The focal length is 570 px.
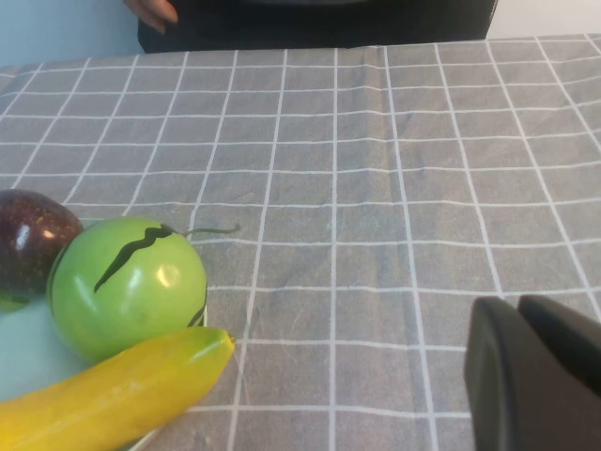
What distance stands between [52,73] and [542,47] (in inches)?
19.29

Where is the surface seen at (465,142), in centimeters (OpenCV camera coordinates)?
(13.4, -7.7, 46.1)

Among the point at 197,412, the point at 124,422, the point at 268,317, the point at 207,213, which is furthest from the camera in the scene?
the point at 207,213

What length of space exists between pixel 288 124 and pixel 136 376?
0.965 ft

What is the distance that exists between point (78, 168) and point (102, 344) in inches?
8.55

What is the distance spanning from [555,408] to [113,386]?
0.209m

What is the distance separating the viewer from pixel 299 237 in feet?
1.256

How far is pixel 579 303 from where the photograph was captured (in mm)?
336

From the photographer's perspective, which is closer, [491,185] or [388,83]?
[491,185]

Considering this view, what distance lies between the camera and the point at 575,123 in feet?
1.567

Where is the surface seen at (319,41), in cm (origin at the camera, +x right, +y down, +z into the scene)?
(2.3, -21.2, 61.8)

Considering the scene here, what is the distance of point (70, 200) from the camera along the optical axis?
1.368 feet

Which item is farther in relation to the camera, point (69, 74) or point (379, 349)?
point (69, 74)

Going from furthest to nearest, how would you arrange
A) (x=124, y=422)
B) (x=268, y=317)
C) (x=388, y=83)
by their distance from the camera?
(x=388, y=83), (x=268, y=317), (x=124, y=422)

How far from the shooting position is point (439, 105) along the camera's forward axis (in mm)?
505

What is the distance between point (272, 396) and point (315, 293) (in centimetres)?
7.3

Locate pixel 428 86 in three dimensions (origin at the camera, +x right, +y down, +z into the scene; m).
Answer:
(0.120, -0.139, 0.529)

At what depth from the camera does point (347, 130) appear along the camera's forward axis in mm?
478

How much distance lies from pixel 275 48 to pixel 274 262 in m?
0.343

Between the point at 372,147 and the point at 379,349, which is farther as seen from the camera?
the point at 372,147

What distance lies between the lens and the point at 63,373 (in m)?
0.306

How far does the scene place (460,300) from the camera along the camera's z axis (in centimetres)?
33.9

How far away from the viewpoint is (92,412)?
24.2 cm
